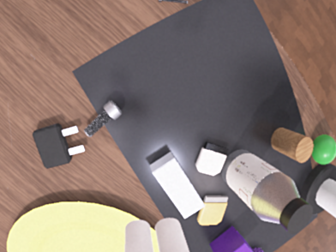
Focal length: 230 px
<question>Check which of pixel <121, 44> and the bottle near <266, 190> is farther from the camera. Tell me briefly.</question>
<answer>Pixel <121, 44>, by depth.</answer>
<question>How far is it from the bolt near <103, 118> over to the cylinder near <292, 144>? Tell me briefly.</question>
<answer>Straight line: 0.218 m.</answer>
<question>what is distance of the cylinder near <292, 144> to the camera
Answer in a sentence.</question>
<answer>That's 0.247 m.</answer>
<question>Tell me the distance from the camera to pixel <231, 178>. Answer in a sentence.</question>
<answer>I'd say 0.253 m.</answer>
